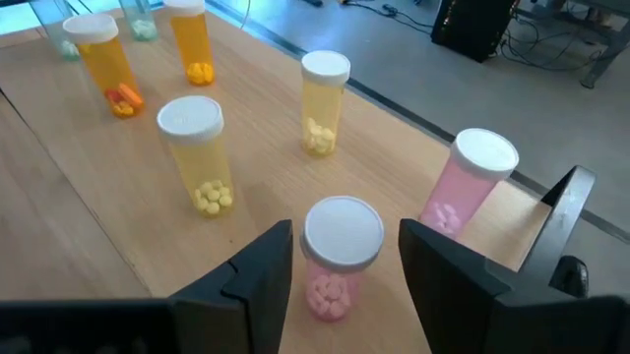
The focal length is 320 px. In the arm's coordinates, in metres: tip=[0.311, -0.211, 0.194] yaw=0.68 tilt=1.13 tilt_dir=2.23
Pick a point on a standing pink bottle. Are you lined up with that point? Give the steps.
Standing pink bottle: at (340, 258)
Where the gripper would land if it went straight down: (351, 230)
Error right in the picture ≈ -0.004 m
Error up in the picture ≈ -0.013 m
Picture right, in the arm's axes = (cos(yaw), sin(yaw)) = (cos(0.68), sin(0.68)) = (0.778, 0.629)
Picture up, in the arm's axes = (-sin(yaw), cos(yaw)) = (-0.629, 0.778)
Move = error right * picture right + error up * picture up = -0.004 * (0.778, 0.629) + (-0.013) * (-0.629, 0.778) = (0.005, -0.013) m
Target = tip + move = (0.311, -0.211) + (0.005, -0.013) = (0.316, -0.224) m
Distance to move = sqrt(0.005^2 + (-0.013)^2) = 0.014 m
Lined up (within 0.02 m)? 0.014 < 0.02, so yes
